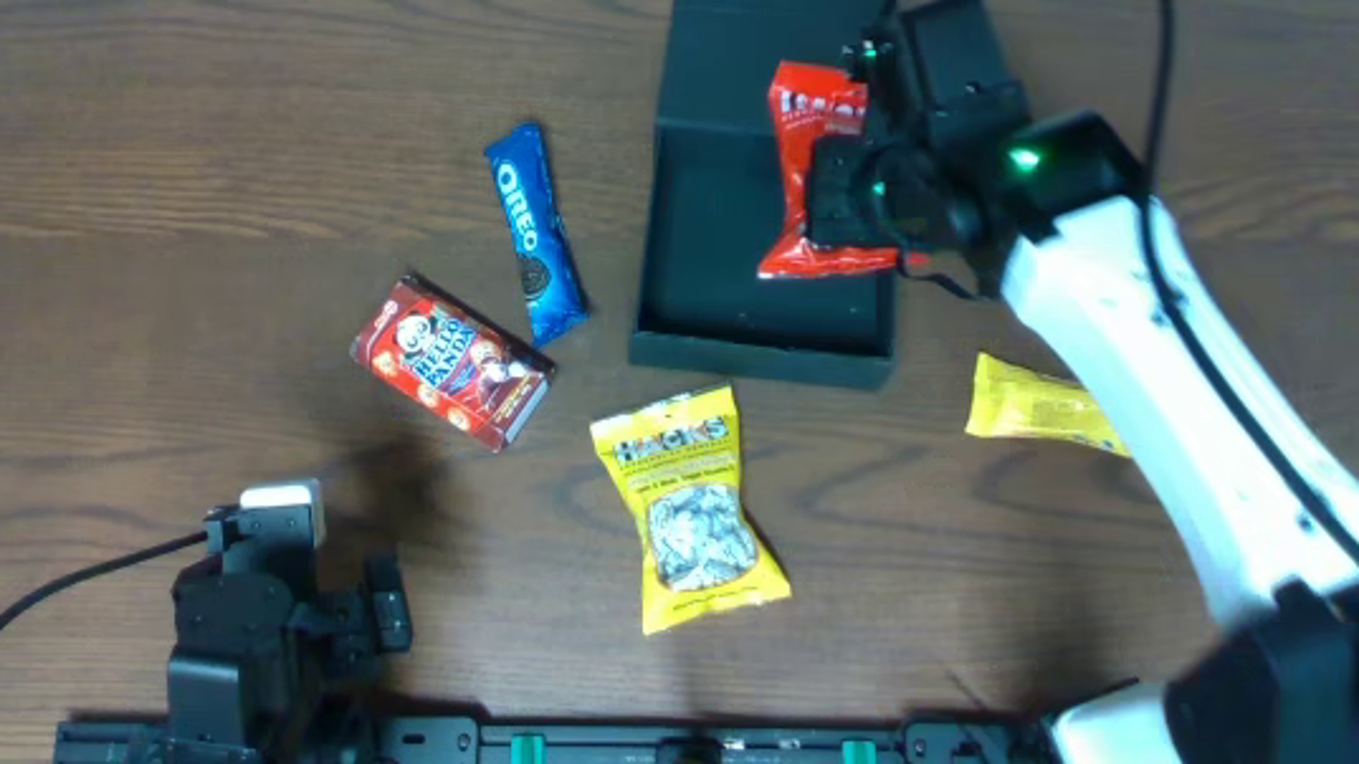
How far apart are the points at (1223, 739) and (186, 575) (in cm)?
55.8
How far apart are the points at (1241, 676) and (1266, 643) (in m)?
0.027
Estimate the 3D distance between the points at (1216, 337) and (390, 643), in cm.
50.5
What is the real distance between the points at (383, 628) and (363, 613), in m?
0.037
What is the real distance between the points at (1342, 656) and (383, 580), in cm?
50.7
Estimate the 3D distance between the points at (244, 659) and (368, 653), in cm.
15.9
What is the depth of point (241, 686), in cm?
55.0
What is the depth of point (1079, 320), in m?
0.485
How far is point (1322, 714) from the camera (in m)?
0.397
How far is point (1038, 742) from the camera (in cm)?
69.7
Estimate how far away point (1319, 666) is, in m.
0.390
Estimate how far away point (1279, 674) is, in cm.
39.0
